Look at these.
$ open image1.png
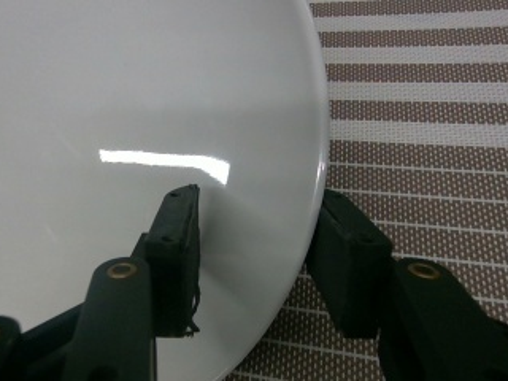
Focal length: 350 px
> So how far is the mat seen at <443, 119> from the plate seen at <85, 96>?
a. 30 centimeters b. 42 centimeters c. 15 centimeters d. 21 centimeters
c. 15 centimeters
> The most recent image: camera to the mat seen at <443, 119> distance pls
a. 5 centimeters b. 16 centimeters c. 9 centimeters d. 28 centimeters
b. 16 centimeters
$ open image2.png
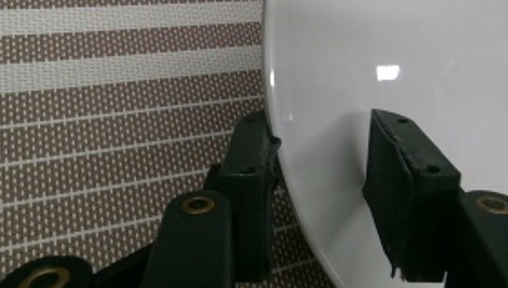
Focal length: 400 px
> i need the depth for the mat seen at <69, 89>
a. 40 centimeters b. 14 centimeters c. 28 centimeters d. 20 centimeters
b. 14 centimeters
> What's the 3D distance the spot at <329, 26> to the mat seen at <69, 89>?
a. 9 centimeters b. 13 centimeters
a. 9 centimeters
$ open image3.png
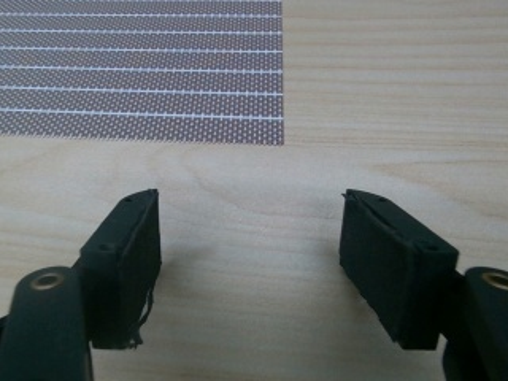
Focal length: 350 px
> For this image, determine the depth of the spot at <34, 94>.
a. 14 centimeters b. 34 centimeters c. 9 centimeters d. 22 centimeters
a. 14 centimeters
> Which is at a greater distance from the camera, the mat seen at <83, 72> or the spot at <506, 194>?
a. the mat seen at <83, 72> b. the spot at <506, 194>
a. the mat seen at <83, 72>
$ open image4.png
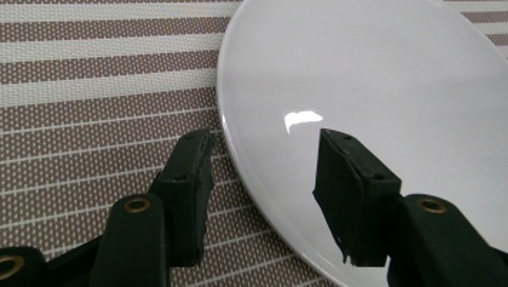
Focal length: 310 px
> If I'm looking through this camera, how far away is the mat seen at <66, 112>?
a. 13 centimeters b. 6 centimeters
a. 13 centimeters
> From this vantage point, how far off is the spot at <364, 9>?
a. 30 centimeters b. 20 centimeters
b. 20 centimeters
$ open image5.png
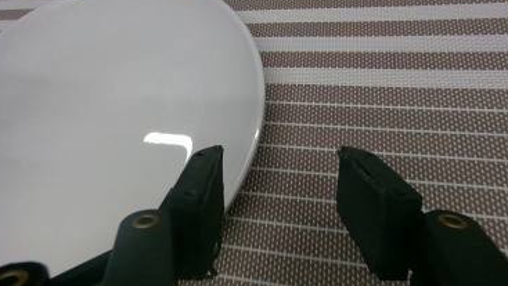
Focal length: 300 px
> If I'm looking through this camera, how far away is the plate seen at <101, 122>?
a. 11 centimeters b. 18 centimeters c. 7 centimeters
b. 18 centimeters
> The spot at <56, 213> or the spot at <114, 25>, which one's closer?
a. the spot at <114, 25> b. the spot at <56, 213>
b. the spot at <56, 213>
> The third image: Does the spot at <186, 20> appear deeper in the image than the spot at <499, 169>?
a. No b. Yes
b. Yes
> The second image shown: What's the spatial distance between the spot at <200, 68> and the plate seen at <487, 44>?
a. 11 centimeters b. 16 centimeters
a. 11 centimeters
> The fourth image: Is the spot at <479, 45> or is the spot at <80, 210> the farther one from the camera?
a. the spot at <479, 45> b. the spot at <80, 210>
a. the spot at <479, 45>
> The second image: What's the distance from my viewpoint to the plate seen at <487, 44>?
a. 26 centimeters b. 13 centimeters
b. 13 centimeters
